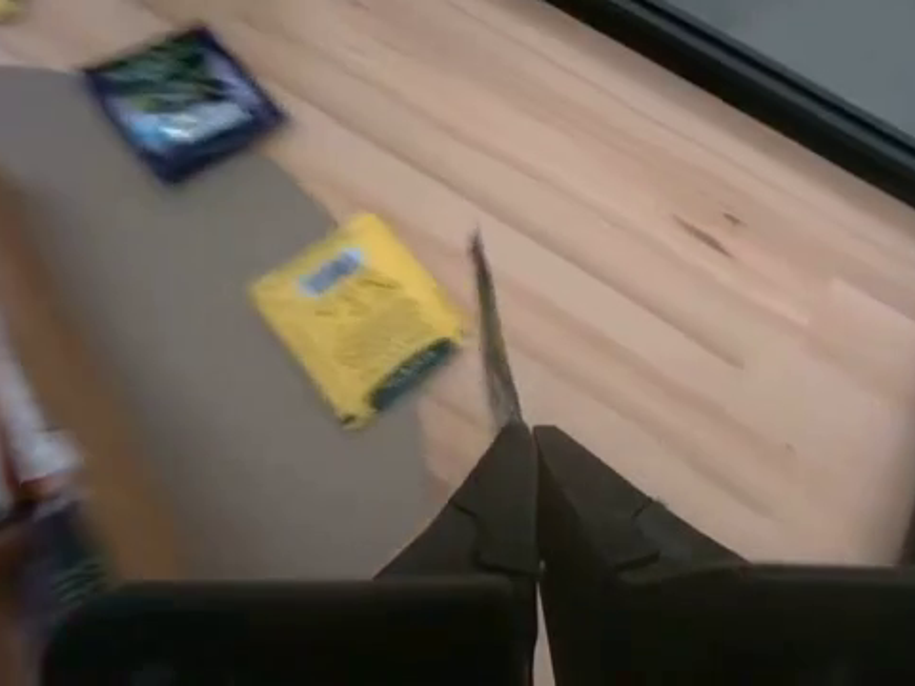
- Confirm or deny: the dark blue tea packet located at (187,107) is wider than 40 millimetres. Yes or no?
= Yes
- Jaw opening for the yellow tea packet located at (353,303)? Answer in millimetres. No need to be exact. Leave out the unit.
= 65
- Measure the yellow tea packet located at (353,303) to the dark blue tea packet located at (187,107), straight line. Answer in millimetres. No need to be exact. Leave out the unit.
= 125
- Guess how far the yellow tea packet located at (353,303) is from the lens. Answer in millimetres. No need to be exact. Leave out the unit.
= 261
